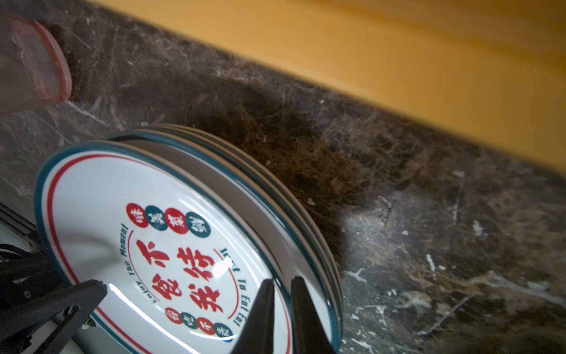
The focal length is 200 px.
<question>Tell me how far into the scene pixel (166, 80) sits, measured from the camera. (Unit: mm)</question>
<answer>About 124 millimetres</answer>
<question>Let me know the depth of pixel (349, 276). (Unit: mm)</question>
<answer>About 129 millimetres</answer>
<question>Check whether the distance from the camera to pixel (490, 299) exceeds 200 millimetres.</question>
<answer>No</answer>
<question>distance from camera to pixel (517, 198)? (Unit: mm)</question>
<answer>About 83 millimetres</answer>
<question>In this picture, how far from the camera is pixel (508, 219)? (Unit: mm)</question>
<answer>About 87 millimetres</answer>
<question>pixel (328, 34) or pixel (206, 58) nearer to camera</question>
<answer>Pixel (328, 34)</answer>
